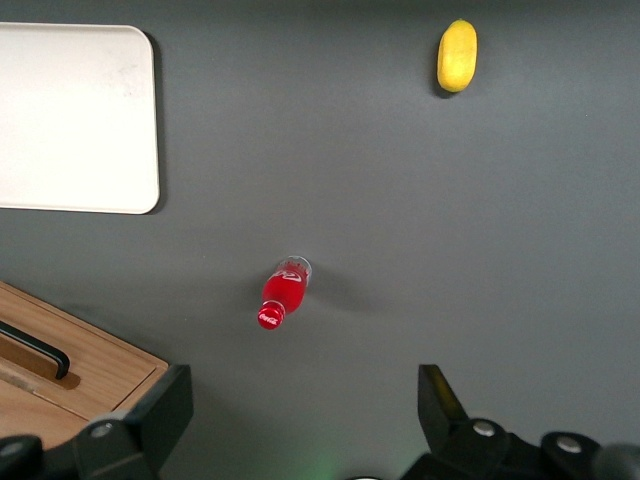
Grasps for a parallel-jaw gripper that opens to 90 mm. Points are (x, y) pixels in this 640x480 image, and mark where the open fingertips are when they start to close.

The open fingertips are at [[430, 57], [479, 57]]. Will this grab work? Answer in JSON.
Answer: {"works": true}

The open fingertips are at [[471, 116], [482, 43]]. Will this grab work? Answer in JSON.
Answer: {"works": false, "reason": "slips"}

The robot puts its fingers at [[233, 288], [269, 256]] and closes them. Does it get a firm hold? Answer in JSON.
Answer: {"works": false, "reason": "misses"}

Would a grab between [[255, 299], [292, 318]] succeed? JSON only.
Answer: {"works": true}

